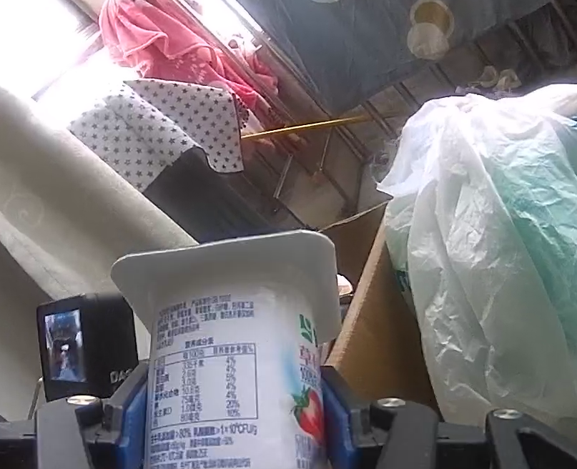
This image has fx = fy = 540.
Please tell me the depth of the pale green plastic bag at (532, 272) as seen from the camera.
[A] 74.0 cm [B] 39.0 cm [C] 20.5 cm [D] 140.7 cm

C

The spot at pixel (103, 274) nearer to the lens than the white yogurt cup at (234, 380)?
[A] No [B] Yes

A

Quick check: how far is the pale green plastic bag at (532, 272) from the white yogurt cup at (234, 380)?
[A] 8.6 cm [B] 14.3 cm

B

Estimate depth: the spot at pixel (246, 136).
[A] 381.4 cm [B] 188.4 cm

B

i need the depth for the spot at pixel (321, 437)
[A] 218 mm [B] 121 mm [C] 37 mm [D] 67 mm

B

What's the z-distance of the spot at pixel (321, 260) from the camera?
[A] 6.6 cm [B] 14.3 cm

B

